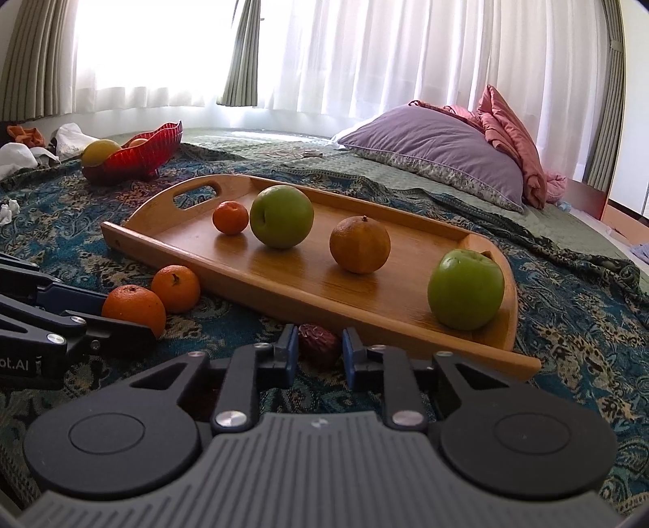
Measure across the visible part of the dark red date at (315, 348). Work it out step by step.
Real size ≈ 2.1 cm
Opposite edges: (308, 361), (326, 329)
Size in the image = √((326 − 308)² + (361 − 329)²) = 37 px
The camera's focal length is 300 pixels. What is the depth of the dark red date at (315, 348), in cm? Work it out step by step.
Distance = focal length × real size ÷ size in the image = 300 × 2.1 ÷ 37 = 17.0 cm
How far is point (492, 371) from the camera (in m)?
0.074
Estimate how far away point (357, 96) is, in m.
1.560
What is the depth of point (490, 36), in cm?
111.1
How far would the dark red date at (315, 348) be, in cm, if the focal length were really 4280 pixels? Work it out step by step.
Distance = focal length × real size ÷ size in the image = 4280 × 2.1 ÷ 37 = 242.9 cm
